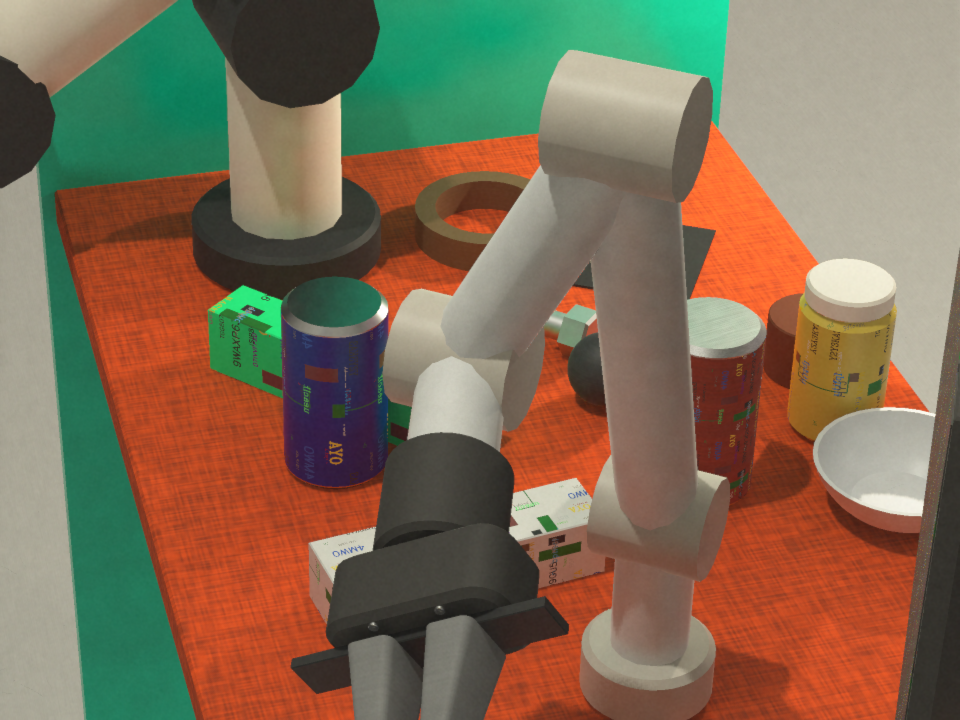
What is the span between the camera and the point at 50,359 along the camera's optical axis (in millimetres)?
3093

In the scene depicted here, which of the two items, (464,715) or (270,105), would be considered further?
(270,105)

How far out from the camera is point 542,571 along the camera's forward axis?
1.491 metres

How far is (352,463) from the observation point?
156.2 centimetres

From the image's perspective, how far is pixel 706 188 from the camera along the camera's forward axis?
1904 millimetres

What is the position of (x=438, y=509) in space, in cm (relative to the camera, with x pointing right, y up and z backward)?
(-1.9, -6.7, -112.7)

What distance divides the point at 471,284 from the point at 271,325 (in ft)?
1.572

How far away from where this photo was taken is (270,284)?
68.80 inches

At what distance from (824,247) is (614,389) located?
84.85 inches

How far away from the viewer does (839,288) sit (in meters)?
1.577

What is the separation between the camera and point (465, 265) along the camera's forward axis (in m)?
1.794

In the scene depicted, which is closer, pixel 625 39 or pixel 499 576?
pixel 499 576

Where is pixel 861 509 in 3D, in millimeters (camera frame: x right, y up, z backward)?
(232, -91, -1522)

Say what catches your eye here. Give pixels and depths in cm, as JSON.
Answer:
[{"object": "bowl", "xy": [878, 465], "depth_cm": 159.9}]

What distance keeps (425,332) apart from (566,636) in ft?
1.052

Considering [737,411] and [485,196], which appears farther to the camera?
[485,196]

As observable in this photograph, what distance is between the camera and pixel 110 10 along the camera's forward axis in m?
1.662

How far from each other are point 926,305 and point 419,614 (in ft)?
7.328
